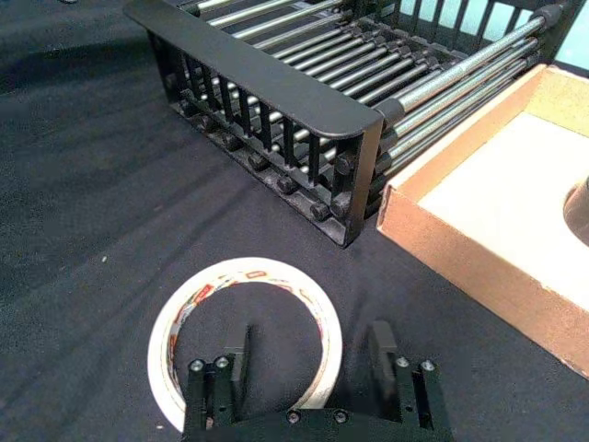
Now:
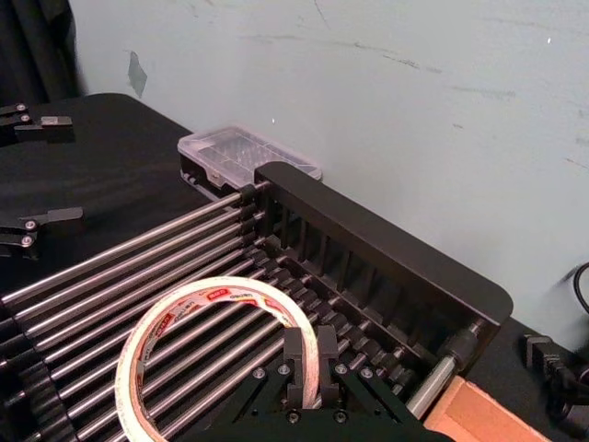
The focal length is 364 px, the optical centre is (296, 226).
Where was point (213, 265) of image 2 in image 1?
[319, 37]
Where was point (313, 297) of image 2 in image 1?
[407, 50]
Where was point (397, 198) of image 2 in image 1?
out of view
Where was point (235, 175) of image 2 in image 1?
out of view
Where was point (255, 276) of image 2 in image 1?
[352, 43]
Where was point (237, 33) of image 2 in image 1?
out of view
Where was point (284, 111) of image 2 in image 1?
out of view
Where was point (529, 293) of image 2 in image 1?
out of view
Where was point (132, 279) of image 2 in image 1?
[267, 24]
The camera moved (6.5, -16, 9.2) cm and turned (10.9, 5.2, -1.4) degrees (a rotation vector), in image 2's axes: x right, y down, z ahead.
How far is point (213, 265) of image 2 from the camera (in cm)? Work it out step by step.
Match in image 1: (319, 37)
Lens distortion: small
Without the rotation = (319, 37) rotated by (-10.9, -5.2, 1.4) degrees = (289, 118)
Parallax in y = 118 - 265 = -147 px
Pixels from centre = 118 - 226 = -108 px
Depth = (focal length * move down - pixels from centre * move ahead) / parallax = (364 * (-16) - (-108) * 9.2) / (-147) = (-5824 - (-993.6)) / (-147) = -4830.4 / (-147) = 32.9 cm
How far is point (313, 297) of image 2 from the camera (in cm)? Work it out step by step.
Match in image 1: (407, 50)
Lens distortion: small
Without the rotation = (407, 50) rotated by (-10.9, -5.2, 1.4) degrees = (369, 134)
Parallax in y = 134 - 297 = -163 px
Pixels from centre = 134 - 226 = -92 px
Depth = (focal length * move down - pixels from centre * move ahead) / parallax = (364 * (-16) - (-92) * 9.2) / (-163) = (-5824 - (-846.4)) / (-163) = -4977.6 / (-163) = 30.5 cm
